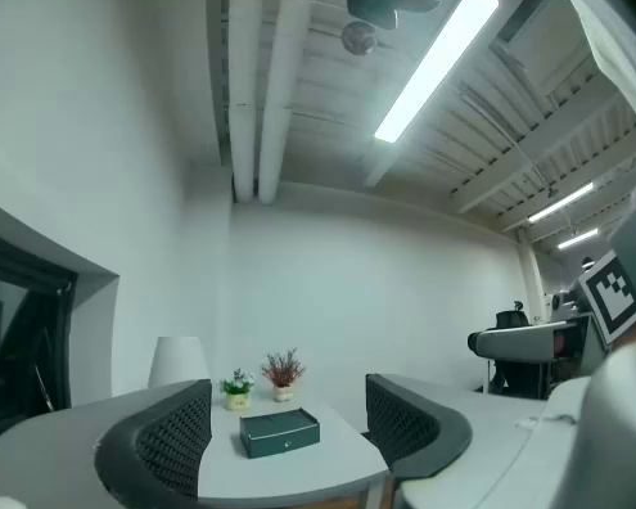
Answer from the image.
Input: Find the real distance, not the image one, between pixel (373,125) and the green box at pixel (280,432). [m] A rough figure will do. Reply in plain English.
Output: roughly 2.3 meters
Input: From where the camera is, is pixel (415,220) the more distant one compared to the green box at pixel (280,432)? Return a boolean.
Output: True
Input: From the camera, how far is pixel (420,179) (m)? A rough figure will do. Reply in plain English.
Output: Maybe 2.4 meters.
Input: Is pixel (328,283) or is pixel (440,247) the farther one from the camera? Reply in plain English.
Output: Pixel (440,247), I'd say.
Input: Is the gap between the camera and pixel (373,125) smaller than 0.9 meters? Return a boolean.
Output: False
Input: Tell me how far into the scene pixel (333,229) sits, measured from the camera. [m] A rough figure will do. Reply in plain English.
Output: I'd estimate 1.9 meters.
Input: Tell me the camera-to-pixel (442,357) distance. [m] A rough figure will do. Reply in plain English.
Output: Around 1.9 meters.
